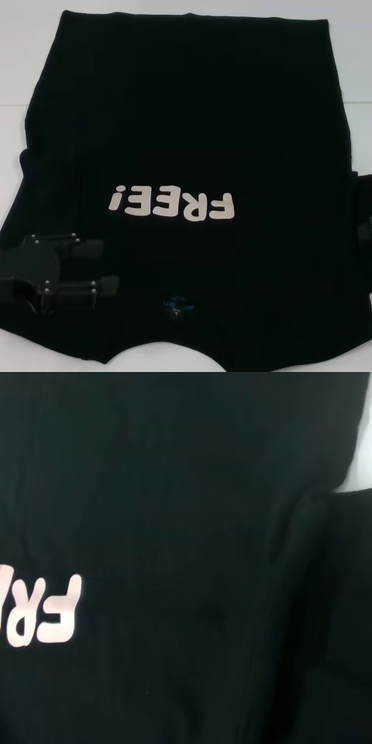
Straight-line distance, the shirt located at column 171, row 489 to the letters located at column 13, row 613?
15.2 cm
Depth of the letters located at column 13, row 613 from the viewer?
34.6 cm
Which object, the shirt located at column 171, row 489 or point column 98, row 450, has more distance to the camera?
Point column 98, row 450
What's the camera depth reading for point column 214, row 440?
28.9 cm
